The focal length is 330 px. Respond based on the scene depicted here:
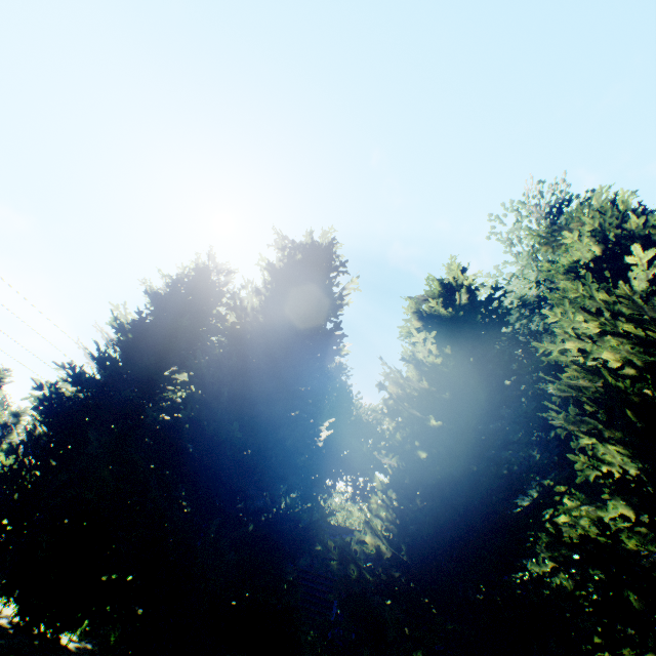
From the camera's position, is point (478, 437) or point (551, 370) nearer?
point (478, 437)

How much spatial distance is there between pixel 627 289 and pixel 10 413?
101 metres

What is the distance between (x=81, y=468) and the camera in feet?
28.5

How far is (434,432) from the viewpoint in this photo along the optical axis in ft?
24.5

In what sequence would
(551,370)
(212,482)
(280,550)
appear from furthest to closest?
(551,370)
(212,482)
(280,550)

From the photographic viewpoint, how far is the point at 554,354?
943 cm

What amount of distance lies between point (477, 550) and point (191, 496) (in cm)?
580

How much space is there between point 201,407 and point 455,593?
6.20 metres

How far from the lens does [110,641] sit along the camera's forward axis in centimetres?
850

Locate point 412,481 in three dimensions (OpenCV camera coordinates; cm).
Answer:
(167, 302, 647)

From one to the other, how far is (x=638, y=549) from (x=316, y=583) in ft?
39.1

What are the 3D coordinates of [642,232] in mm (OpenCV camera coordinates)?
(8800, -2684, 9188)

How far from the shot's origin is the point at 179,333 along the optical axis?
10750 millimetres

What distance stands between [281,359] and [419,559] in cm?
531

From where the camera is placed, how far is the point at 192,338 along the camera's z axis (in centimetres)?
1162

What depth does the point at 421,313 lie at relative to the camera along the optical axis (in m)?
9.60

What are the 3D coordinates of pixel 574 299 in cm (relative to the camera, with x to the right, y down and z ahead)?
(772, -88, 1027)

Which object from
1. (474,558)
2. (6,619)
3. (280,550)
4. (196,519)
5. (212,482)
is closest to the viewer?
(474,558)

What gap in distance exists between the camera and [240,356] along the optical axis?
8.78 meters

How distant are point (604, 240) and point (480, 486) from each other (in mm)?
8654

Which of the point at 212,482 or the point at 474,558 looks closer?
the point at 474,558

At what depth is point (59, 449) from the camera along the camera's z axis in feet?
28.7
